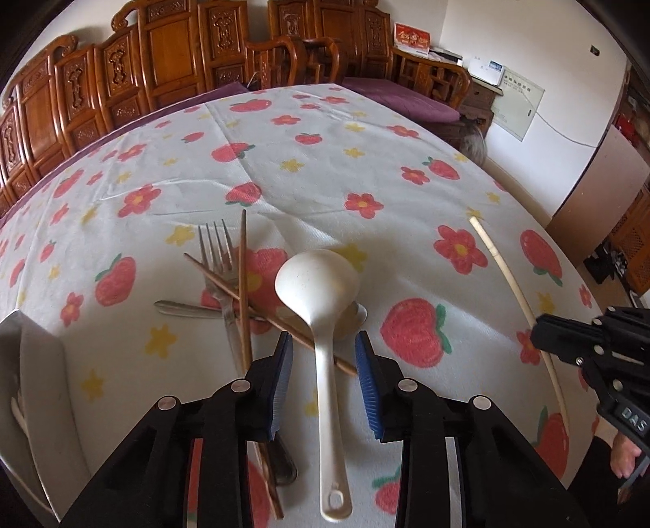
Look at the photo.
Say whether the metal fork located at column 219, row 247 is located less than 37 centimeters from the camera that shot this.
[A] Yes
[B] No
A
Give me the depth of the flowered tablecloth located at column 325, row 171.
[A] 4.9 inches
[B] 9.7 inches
B
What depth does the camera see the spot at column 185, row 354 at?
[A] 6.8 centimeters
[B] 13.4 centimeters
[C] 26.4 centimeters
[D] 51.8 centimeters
B
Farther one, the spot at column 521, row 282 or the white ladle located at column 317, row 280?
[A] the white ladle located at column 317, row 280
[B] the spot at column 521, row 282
B
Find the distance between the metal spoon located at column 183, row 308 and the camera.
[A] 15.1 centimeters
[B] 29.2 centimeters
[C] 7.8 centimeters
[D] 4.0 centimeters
A
